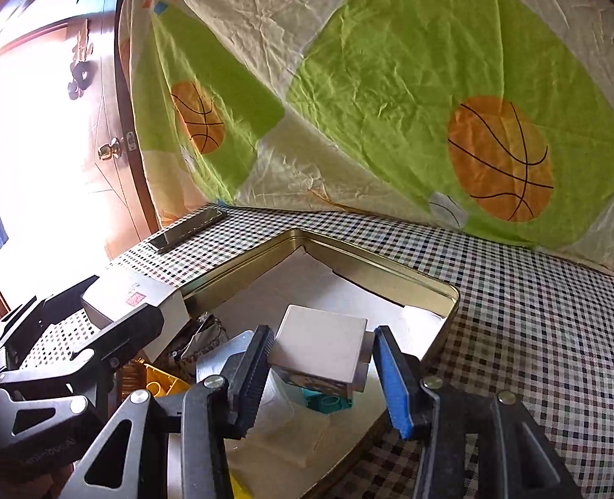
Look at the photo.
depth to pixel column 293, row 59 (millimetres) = 298
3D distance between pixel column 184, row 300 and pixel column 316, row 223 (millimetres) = 252
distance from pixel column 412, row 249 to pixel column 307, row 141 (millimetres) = 225
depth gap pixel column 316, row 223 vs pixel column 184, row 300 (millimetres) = 202
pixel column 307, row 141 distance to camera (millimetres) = 381
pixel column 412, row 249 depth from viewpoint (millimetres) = 320
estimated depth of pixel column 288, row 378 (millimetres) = 108
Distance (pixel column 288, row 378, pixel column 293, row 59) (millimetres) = 380
